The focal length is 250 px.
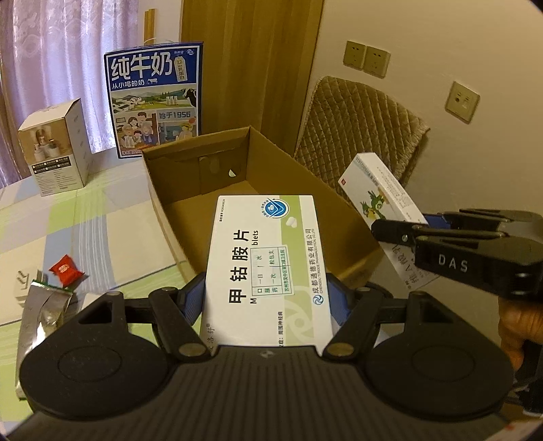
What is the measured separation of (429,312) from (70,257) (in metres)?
0.474

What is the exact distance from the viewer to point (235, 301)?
0.128 metres

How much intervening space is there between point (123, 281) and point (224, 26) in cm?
67.6

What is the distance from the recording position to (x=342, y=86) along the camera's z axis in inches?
27.95

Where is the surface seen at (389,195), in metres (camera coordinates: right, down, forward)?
(0.100, -0.017, 0.191)

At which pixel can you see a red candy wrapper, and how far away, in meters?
(66, 273), 0.299 meters

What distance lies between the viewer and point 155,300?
8.7 centimetres

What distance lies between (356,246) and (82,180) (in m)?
0.572

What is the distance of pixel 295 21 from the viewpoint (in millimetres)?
660

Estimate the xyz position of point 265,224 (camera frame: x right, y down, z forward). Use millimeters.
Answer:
(-1, 5, 162)

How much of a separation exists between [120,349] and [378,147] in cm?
75.2

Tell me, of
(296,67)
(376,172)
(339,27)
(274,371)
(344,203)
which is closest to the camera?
(274,371)

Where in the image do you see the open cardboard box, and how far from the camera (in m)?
(272, 153), 0.430 m

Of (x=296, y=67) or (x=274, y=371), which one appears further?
(x=296, y=67)

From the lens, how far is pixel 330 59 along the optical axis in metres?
0.751

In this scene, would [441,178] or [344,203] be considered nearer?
[344,203]

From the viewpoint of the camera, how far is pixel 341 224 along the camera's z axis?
34.0cm

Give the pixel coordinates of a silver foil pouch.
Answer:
(44, 312)

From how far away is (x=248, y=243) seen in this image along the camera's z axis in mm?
152

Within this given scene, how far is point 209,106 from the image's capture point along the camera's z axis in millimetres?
710
